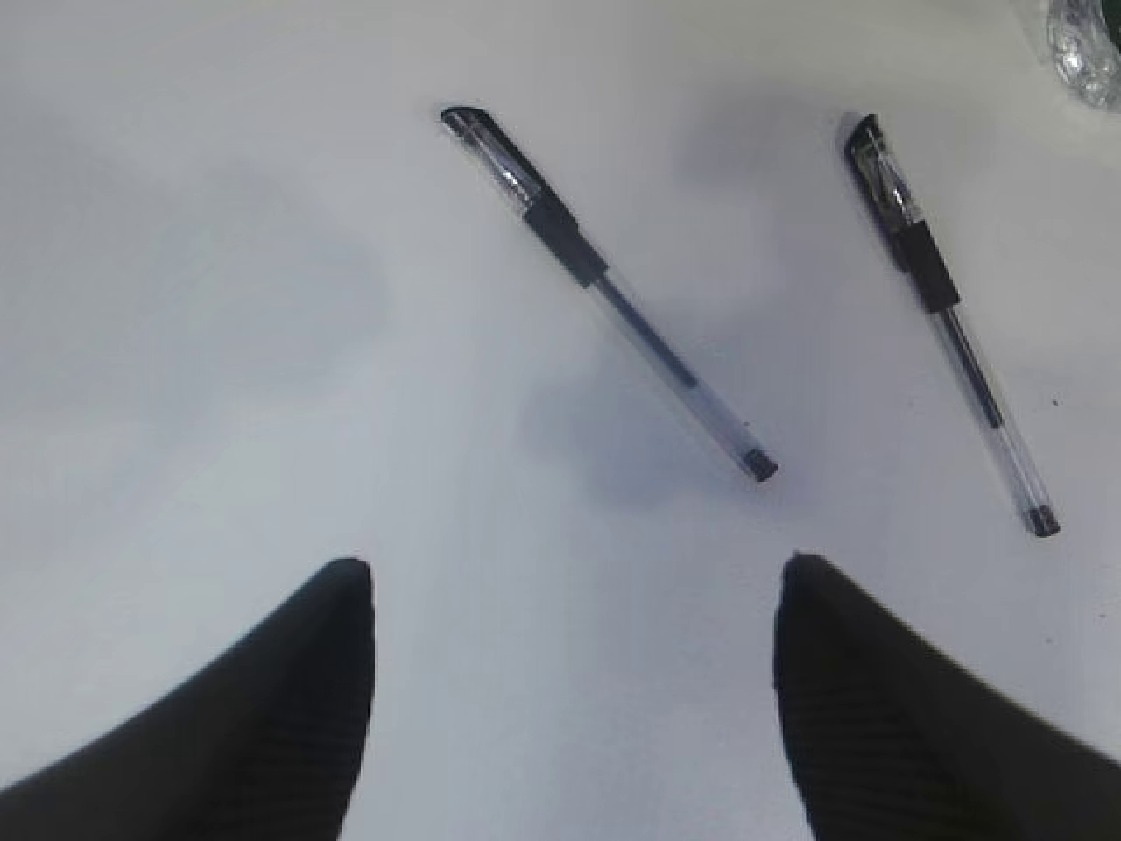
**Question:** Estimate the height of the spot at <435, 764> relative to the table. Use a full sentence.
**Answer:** Relative to the table, the height of the spot at <435, 764> is 0 centimetres.

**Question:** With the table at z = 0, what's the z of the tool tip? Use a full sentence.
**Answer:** The tool tip's height over the table is 14 centimetres.

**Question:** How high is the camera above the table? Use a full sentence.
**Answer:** The lens's height over the table is 26 centimetres.

